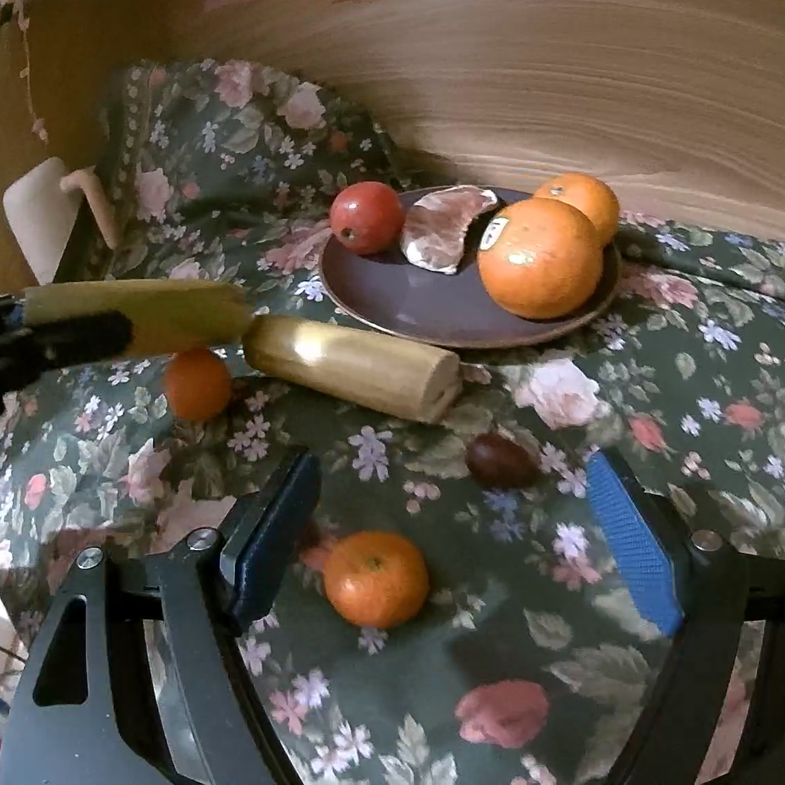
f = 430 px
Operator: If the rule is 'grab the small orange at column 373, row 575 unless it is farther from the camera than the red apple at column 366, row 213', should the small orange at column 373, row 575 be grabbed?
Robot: yes
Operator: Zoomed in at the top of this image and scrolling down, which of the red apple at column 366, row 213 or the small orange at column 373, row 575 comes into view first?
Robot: the red apple
